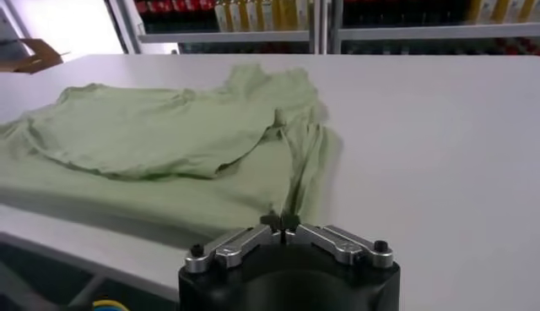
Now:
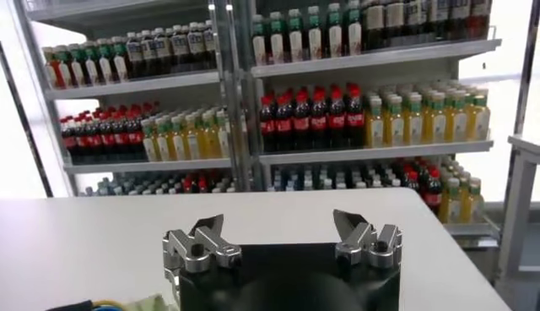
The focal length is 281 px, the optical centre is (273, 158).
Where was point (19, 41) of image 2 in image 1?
out of view
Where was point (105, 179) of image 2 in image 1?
[174, 51]
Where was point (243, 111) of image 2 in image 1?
out of view
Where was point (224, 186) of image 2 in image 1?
hidden
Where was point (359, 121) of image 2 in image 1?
out of view
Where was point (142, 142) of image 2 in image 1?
[213, 9]
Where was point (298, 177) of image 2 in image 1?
hidden
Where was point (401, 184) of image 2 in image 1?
hidden
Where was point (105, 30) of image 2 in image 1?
out of view
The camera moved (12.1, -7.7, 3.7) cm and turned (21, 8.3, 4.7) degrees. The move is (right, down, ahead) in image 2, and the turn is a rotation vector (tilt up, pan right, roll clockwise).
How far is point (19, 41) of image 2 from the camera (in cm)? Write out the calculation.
Match in image 1: out of view, so can't triangulate
Depth ≈ 191.8 cm
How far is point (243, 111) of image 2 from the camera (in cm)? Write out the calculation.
Match in image 1: out of view, so can't triangulate
Depth ≈ 106.9 cm
